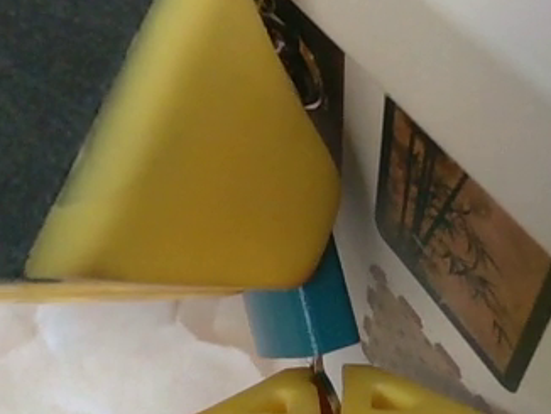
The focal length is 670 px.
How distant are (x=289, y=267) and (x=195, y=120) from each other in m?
0.025

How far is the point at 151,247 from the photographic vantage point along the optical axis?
58 mm

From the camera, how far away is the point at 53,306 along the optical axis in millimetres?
171

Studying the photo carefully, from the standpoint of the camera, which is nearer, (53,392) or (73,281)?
(73,281)

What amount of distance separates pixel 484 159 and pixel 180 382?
0.117 m

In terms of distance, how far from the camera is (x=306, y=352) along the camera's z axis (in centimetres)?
8.5

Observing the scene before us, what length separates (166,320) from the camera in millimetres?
164

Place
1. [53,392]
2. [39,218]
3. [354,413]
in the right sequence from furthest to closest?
[53,392], [354,413], [39,218]

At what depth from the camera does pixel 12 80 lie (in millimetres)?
52

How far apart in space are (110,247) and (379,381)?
0.047 meters

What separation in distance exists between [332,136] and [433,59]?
0.034m

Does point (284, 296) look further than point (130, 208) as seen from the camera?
Yes

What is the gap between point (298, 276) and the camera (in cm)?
8.0

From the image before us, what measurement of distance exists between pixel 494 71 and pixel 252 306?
0.052 meters

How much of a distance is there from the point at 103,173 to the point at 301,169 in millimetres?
28

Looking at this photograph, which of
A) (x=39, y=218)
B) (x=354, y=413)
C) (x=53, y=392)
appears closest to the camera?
(x=39, y=218)

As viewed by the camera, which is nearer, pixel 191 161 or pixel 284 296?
pixel 191 161

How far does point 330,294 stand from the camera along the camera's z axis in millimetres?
85

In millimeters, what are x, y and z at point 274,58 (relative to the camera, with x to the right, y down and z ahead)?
(0, -15, 68)

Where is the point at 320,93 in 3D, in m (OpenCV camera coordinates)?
(0.006, -0.015, 0.085)

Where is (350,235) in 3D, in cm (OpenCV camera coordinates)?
(1.2, 0.4, 10.2)

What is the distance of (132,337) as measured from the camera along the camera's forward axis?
16.4 centimetres

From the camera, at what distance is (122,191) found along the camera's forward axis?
0.178 feet
